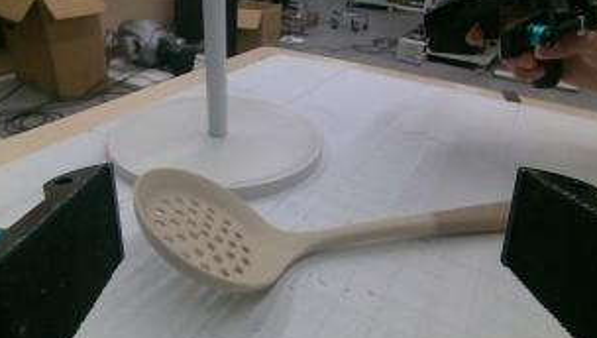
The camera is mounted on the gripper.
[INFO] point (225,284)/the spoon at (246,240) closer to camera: Point (225,284)
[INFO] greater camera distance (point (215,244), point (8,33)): Point (8,33)
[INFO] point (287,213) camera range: 33.3 cm
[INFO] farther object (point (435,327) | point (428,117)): Point (428,117)
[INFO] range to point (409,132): 49.3 cm
